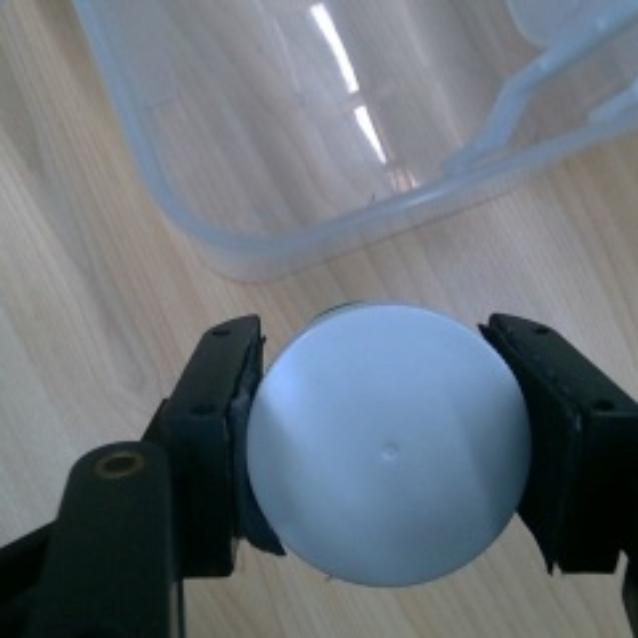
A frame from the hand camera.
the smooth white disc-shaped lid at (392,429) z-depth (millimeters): 73
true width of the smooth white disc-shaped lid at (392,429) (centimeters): 4
